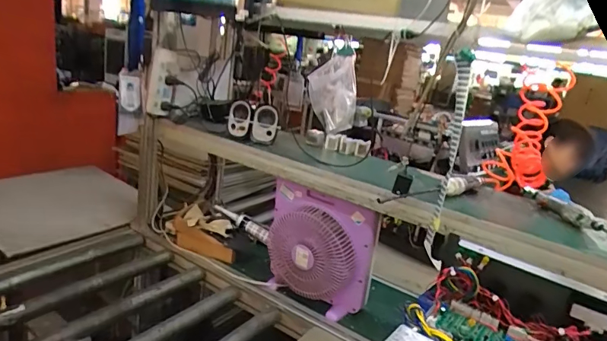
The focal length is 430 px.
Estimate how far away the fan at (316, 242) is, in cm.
119.4
